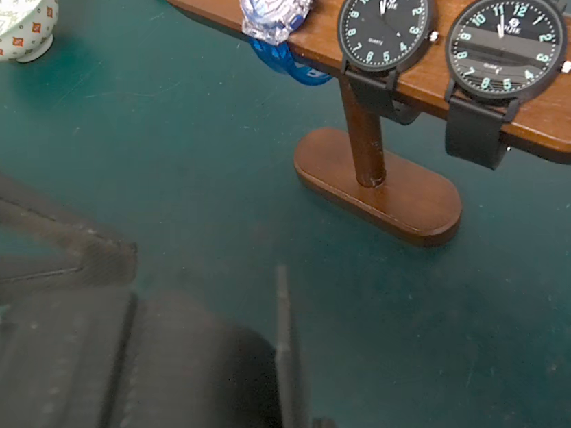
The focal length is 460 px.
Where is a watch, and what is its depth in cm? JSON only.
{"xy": [386, 17], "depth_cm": 18.6}
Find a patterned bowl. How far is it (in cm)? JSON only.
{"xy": [16, 37], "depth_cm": 46.7}
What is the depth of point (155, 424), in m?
0.072
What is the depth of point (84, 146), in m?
0.431
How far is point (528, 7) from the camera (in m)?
0.166
